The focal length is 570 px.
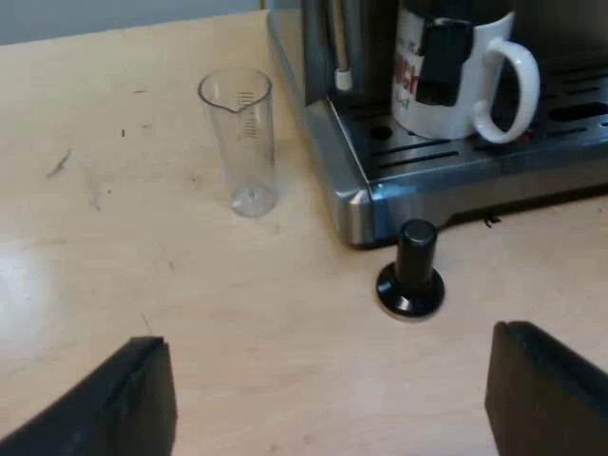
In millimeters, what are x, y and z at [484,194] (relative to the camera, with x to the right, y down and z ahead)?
(131, -37, 439)

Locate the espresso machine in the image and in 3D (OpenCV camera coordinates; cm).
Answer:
(351,189), at (2.9, -3.9, 42.4)

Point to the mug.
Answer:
(442, 119)

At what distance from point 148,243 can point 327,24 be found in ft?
0.72

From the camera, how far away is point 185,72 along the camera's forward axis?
2.038 ft

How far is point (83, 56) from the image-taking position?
64.6cm

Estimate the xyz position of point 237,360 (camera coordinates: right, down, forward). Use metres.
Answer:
(-0.050, 0.080, 0.390)

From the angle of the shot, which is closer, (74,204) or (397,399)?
(397,399)

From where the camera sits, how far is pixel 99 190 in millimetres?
504

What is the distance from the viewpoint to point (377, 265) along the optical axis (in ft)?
1.45

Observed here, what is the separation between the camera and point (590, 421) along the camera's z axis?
0.08 m

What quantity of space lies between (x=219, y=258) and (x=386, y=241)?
0.13m

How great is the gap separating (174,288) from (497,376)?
13.63 inches

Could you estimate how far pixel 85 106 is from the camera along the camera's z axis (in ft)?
1.92

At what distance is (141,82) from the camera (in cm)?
61.0

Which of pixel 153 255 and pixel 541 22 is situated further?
pixel 541 22

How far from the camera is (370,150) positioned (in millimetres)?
446

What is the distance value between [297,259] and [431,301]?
10.7cm
